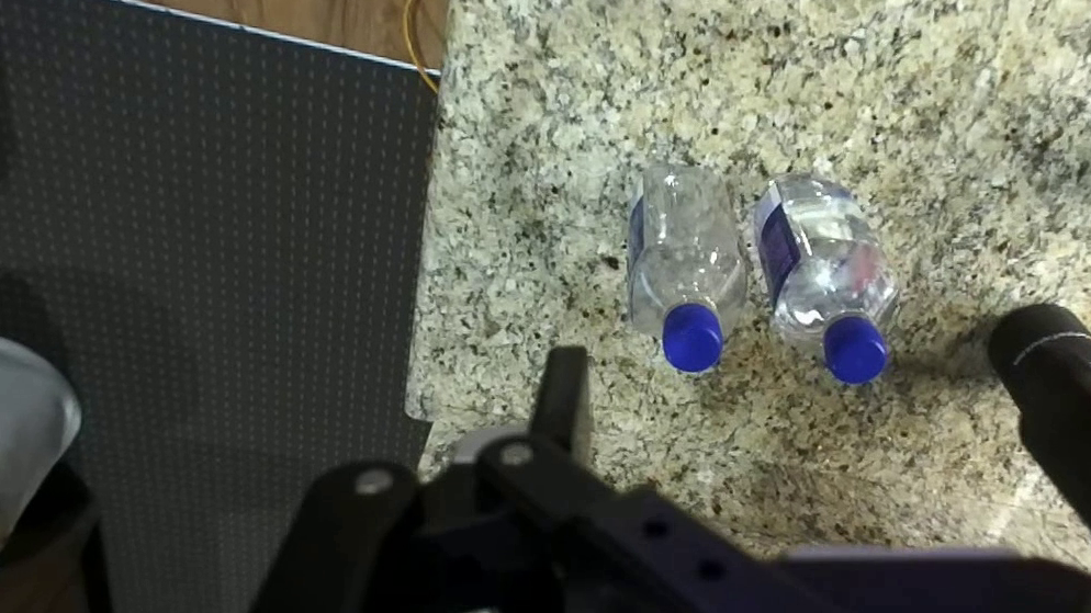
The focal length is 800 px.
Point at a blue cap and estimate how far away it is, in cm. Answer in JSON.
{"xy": [693, 343], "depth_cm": 40.0}
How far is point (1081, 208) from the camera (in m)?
0.562
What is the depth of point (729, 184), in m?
0.548
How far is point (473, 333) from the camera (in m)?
0.606
